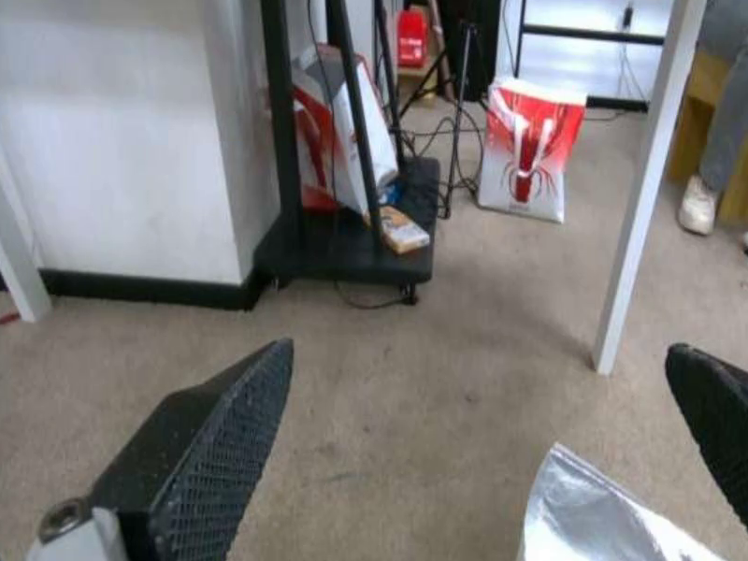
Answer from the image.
[INFO] the bag @ (532, 120) width estimate: 0.26m
[INFO] distance from camera to the bag @ (532, 120): 1.41m
[INFO] the black stand @ (330, 246) to the bag @ (532, 120) dist: 0.71m
